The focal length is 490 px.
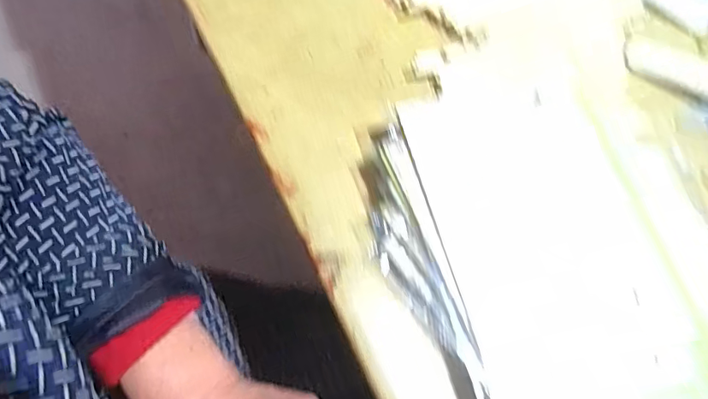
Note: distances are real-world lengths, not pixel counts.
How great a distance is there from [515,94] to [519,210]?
0.084 m

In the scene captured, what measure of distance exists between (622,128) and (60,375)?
1.210ft

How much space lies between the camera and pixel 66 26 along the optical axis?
1.232m

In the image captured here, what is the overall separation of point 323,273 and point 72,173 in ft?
0.569

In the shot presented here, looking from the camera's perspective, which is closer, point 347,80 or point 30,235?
point 30,235

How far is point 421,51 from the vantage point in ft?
1.247

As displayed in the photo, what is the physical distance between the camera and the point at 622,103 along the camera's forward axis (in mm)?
374

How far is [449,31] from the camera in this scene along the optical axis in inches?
15.38

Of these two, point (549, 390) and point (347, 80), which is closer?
point (549, 390)

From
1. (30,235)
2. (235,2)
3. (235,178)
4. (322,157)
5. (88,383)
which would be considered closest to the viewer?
(88,383)

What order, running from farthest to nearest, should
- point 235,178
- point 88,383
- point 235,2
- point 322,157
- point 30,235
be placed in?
point 235,178
point 235,2
point 322,157
point 30,235
point 88,383

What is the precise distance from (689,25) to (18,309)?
51.9 centimetres

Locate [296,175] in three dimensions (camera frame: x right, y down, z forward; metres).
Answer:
(-0.040, -0.017, 0.333)

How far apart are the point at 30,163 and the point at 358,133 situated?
21.2cm

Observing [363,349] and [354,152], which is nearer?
[363,349]

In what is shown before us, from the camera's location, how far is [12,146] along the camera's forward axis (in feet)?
0.903

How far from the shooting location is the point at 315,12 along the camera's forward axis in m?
0.392

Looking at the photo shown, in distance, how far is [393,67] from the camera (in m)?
0.375

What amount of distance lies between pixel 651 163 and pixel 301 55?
0.265 meters

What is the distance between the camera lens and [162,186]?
3.569 feet

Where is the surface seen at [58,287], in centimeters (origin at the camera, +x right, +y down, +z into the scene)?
(-17.2, 5.1, 27.4)

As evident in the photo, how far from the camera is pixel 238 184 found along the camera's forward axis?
42.24 inches

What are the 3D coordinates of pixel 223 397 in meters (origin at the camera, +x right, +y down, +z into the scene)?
(-0.078, 0.118, 0.290)
